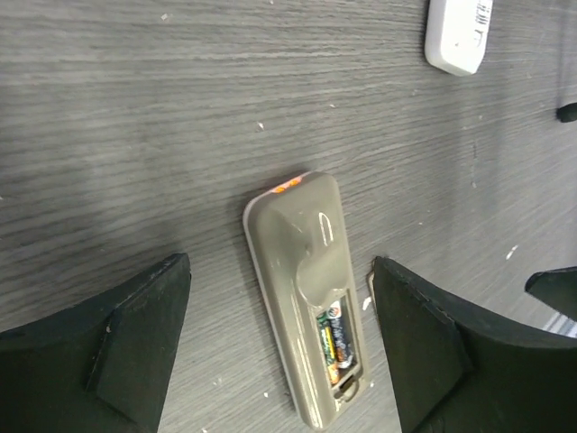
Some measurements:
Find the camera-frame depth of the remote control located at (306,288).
17.0 centimetres.
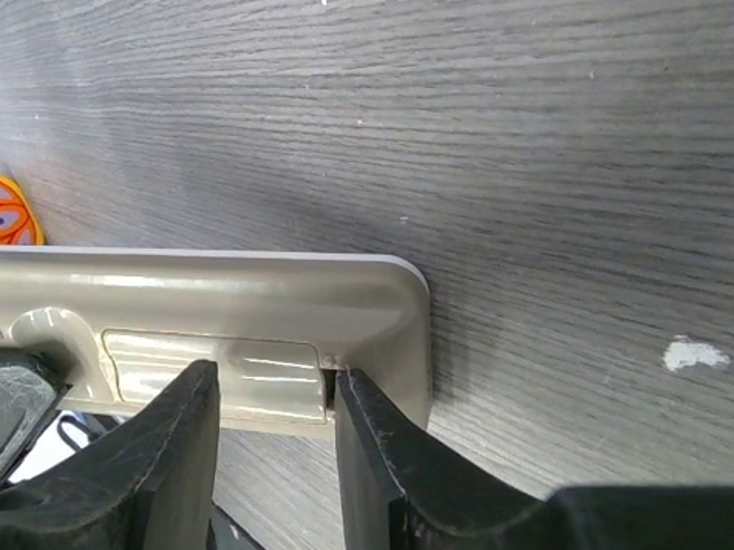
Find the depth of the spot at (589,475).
14.2 centimetres.
